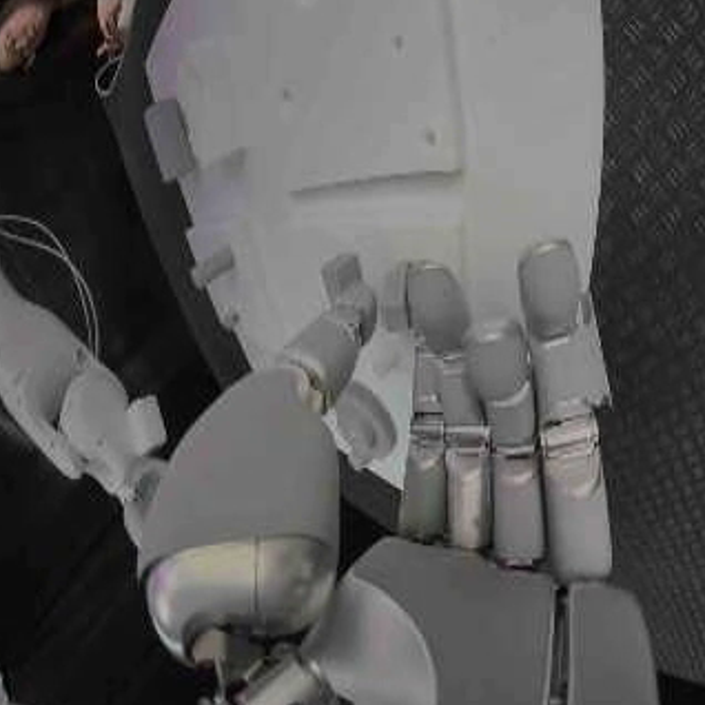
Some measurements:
The board located at (413, 58) has a depth from the camera of 84 mm.
Of the two, point (406, 105) and point (298, 165), the farther is point (298, 165).
As the crow flies, the board located at (413, 58) to point (298, 165) is 81 mm.
Of point (475, 282) and point (187, 114), the one nearer the lens is point (475, 282).
The distance from the camera to point (590, 236) is 78 mm.
Of point (238, 103) and point (377, 236), the camera is farther from point (238, 103).
A straight line from point (377, 236) to point (187, 114) would be 202 mm long.
